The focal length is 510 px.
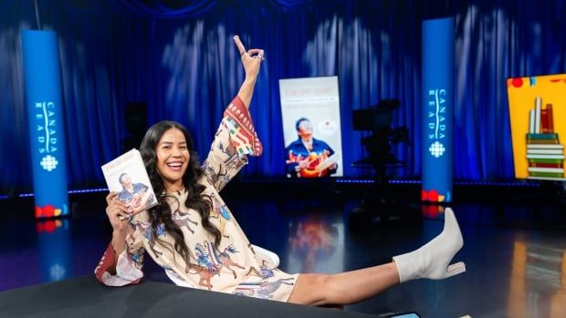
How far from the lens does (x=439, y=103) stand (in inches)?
208

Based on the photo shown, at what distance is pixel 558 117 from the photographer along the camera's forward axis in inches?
189

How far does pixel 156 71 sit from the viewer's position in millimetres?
7508

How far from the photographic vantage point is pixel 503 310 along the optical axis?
2477mm

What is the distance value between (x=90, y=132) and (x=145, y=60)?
1333 mm

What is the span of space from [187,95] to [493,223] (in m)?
4.71

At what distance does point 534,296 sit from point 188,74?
5.88 m

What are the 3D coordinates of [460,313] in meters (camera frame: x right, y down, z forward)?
(0.86, 0.75, 2.46)

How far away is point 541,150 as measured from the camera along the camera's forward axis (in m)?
4.87

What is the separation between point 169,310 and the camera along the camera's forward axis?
3.90 ft

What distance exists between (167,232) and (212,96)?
574 cm

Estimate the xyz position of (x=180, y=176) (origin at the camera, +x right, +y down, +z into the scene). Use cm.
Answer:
(-39, 7, 194)

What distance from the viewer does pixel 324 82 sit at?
5836mm

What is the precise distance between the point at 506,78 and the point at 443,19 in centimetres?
129

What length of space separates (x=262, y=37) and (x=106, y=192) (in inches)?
122

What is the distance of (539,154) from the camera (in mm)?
4891

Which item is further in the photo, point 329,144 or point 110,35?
point 110,35

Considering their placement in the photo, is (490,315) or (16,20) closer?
(490,315)

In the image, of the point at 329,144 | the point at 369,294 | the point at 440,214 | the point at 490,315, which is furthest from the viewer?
the point at 329,144

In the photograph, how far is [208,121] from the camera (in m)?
7.43

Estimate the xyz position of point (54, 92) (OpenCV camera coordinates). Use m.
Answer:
(-2.42, -0.70, 5.36)

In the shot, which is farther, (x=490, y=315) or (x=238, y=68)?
(x=238, y=68)

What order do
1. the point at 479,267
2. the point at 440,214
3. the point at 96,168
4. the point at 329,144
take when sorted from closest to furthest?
1. the point at 479,267
2. the point at 440,214
3. the point at 329,144
4. the point at 96,168
